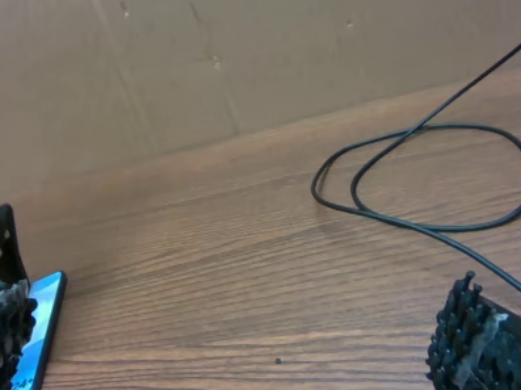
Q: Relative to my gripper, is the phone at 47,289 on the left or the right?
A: Left
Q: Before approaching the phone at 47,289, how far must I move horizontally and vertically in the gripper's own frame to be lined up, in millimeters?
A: Left: 203 mm and down: 247 mm
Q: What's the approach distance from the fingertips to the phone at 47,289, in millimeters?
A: 274 mm
